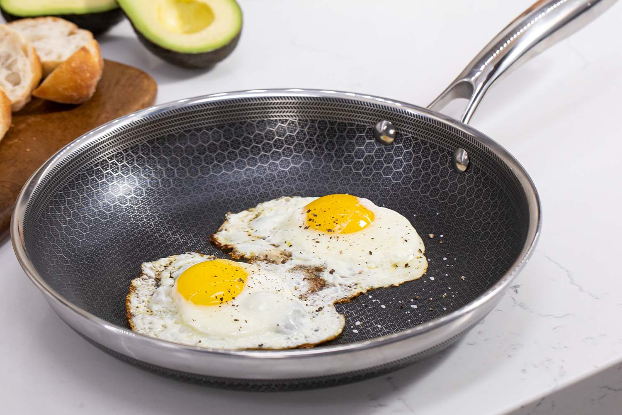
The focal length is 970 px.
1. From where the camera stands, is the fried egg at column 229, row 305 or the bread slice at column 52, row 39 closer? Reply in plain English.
The fried egg, it seems.
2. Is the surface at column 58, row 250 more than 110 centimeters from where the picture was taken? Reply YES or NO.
NO
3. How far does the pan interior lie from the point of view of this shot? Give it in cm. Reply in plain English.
That's 56.6 centimeters.
